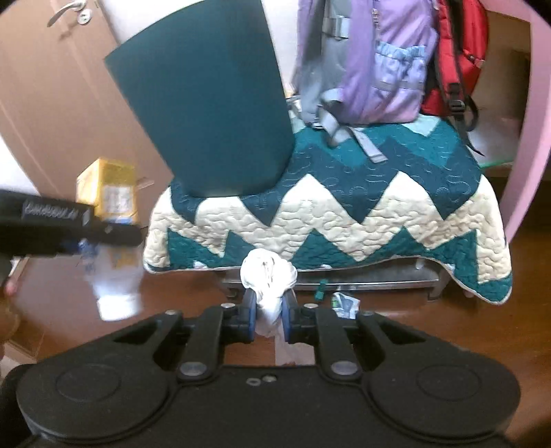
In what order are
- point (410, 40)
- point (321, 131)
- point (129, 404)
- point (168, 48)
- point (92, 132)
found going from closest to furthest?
point (129, 404), point (168, 48), point (410, 40), point (321, 131), point (92, 132)

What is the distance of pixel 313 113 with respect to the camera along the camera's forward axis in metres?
0.45

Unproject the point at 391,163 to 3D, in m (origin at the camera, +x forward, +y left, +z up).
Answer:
(0.350, -0.184, 0.106)

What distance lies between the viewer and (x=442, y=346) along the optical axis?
0.189ft

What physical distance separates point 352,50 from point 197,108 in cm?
26.2

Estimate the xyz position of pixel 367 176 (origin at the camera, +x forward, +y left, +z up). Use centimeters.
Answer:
(34.5, -14.0, 8.1)

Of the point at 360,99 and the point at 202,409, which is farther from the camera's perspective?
the point at 360,99

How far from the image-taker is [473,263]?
340 mm

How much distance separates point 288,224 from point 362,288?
26.2cm

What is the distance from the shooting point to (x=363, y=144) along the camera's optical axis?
1.276 ft

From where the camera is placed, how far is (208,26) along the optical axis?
20.0cm

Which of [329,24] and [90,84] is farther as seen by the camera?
[90,84]

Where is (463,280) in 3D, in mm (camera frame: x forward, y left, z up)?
(374, -363, -89)

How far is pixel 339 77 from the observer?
1.206ft

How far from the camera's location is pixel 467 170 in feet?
0.96

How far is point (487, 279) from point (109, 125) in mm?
1109

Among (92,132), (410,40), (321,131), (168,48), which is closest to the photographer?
(168,48)

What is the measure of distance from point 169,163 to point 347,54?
33.8cm

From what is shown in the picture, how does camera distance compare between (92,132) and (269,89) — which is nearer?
(269,89)

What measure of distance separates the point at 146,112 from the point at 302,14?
1.365ft

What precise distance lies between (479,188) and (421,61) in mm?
242

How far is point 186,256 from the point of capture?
0.52 meters

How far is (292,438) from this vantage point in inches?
1.39
